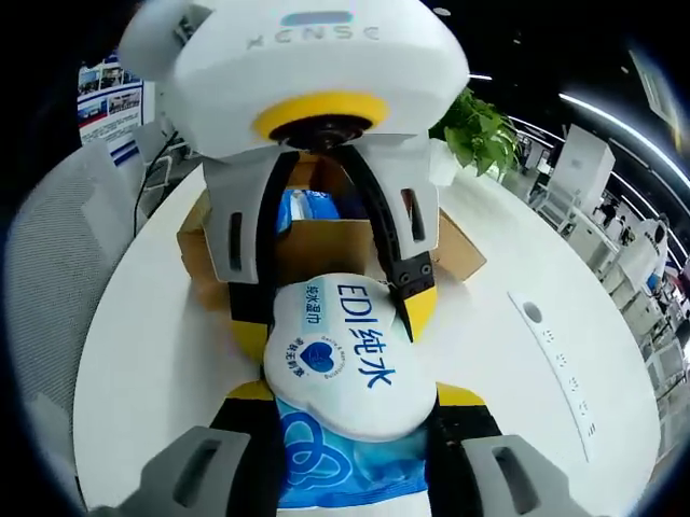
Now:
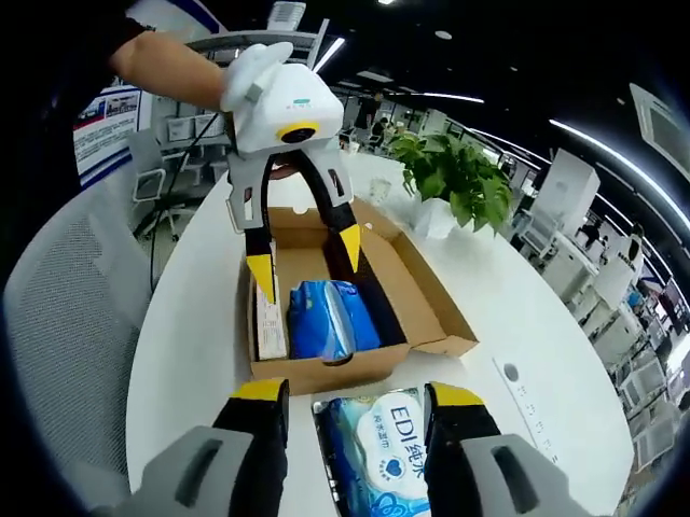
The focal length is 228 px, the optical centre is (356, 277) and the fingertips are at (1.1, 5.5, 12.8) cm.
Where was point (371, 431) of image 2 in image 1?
[294, 302]
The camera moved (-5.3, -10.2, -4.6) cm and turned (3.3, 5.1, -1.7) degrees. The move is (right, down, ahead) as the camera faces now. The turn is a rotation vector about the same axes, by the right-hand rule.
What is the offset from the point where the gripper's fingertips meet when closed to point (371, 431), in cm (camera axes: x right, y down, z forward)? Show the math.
In image 1: (294, 302)
Lens distortion: too large to triangulate
Depth ≈ 16.5 cm
Right of the camera ≈ 1.3 cm
Down from the camera ≈ 13.4 cm
From the fingertips = (right, down, depth) − fingertips = (1.3, 13.4, 16.5) − (1.1, 5.5, 12.8) = (0.2, 7.9, 3.7) cm
Would closing now pinch that exact spot? no
